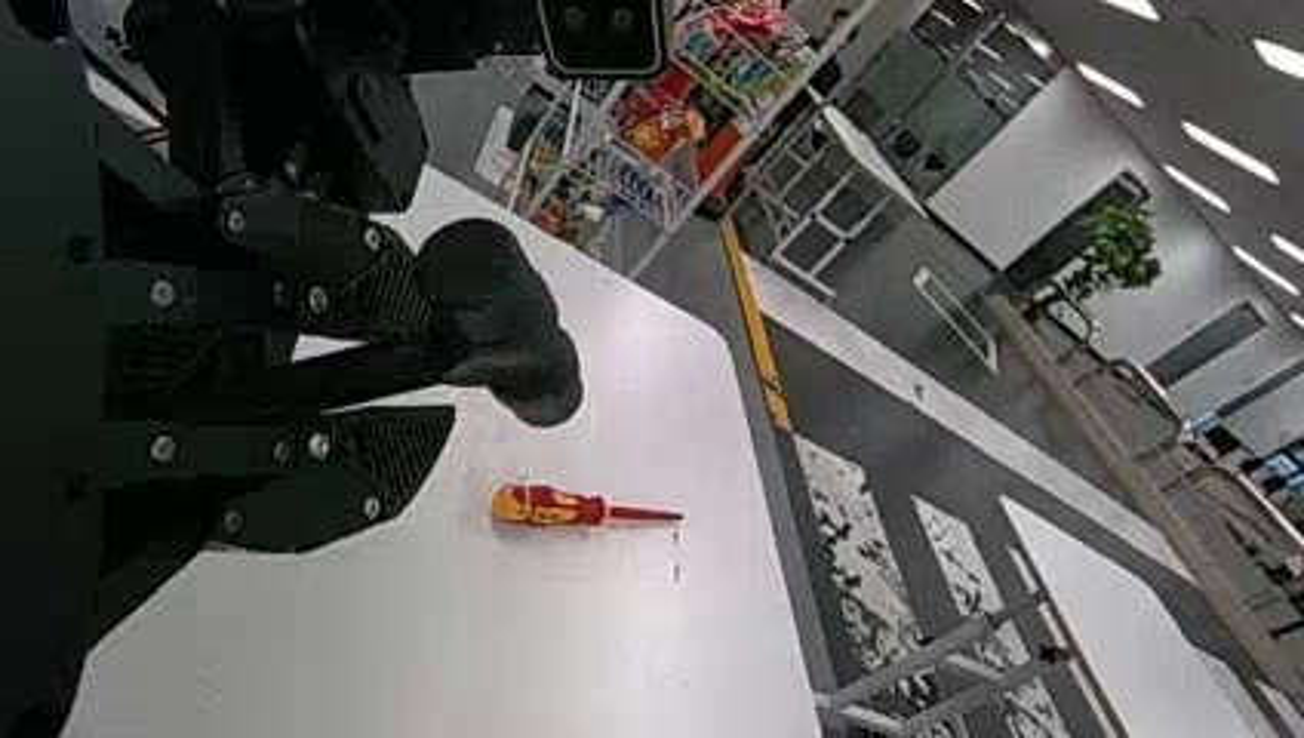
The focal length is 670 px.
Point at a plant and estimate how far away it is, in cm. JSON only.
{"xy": [1121, 265], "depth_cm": 677.7}
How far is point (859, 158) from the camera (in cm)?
350.2
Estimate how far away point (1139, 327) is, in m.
7.26
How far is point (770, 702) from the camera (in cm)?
54.5
